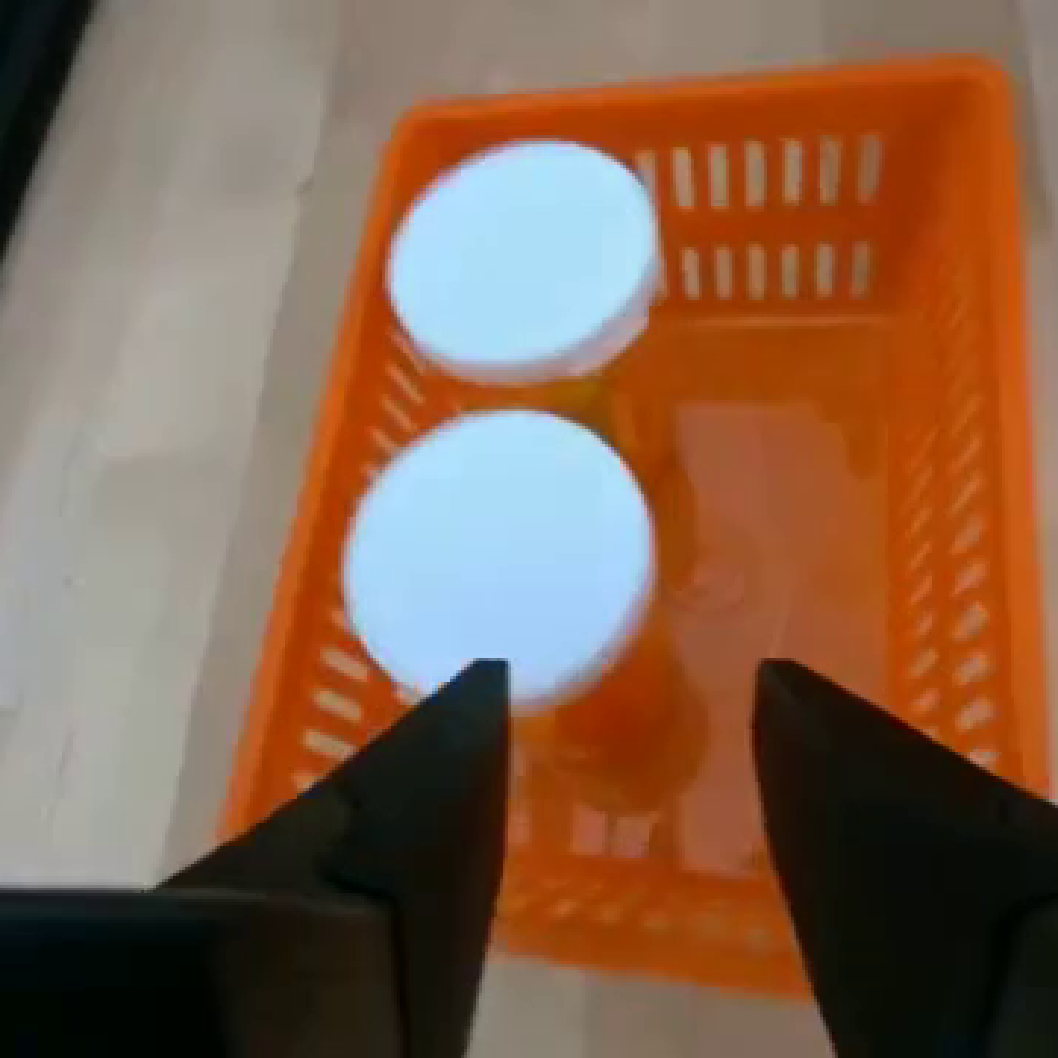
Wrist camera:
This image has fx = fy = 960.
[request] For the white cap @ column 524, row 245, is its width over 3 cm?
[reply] yes
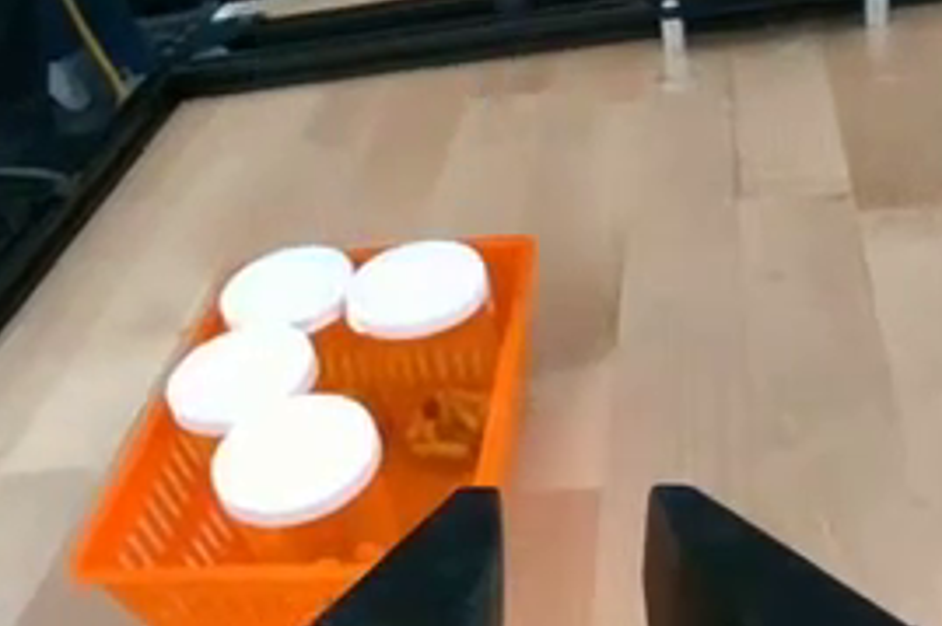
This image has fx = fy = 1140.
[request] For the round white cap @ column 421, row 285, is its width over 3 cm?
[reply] yes
